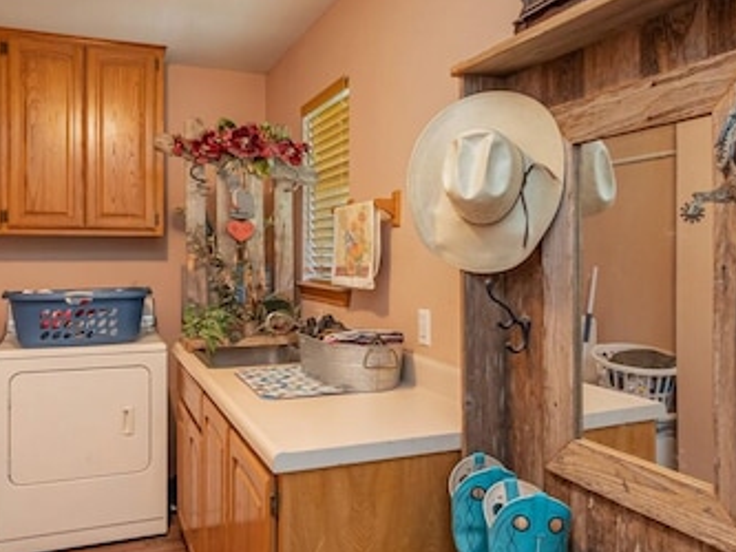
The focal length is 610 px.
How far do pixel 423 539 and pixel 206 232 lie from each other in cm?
176

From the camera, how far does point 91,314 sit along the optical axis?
2.82 meters

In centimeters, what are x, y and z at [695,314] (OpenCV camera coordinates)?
(53, 6, 103)

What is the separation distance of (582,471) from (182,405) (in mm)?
1920

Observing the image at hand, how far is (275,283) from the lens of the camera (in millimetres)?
2941

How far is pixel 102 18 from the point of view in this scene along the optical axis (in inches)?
110

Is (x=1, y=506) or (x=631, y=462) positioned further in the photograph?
(x=1, y=506)

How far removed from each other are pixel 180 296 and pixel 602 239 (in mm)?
2830

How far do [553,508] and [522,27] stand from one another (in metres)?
1.03

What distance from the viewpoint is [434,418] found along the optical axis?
1.60 metres

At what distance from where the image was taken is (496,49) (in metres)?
1.29

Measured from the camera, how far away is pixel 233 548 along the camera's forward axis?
1.69m

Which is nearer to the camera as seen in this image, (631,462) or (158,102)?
(631,462)

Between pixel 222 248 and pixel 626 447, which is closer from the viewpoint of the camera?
pixel 626 447

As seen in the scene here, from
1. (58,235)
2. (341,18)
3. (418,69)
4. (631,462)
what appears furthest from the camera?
(58,235)

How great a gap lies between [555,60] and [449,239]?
44 centimetres

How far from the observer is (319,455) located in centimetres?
134

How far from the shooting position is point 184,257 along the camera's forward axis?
140 inches

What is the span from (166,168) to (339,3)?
55.1 inches

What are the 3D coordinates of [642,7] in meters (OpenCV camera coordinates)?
(0.46, -0.45, 1.02)

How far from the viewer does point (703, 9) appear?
981mm

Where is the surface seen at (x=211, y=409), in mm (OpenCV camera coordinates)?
(-525, 438, 2033)

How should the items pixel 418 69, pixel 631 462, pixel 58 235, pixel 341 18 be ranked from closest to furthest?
pixel 631 462
pixel 418 69
pixel 341 18
pixel 58 235
